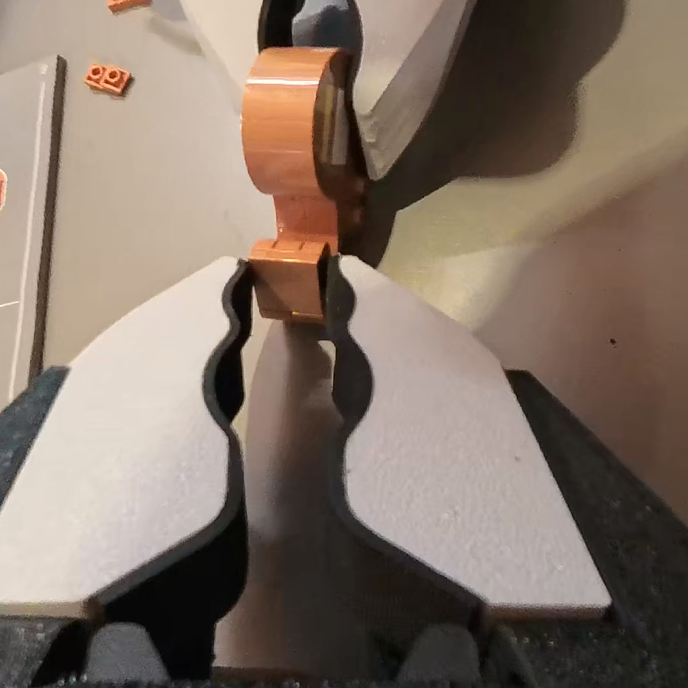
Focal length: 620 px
the spot at pixel x=393, y=65 / the spot at pixel x=657, y=585 distance (inches)	4.1
sensor-to-spot at pixel x=540, y=151 distance (inches)	6.1
camera-to-spot at pixel x=299, y=372 distance (inches)	6.1
the spot at pixel x=268, y=509 distance from lens (inches)	5.9
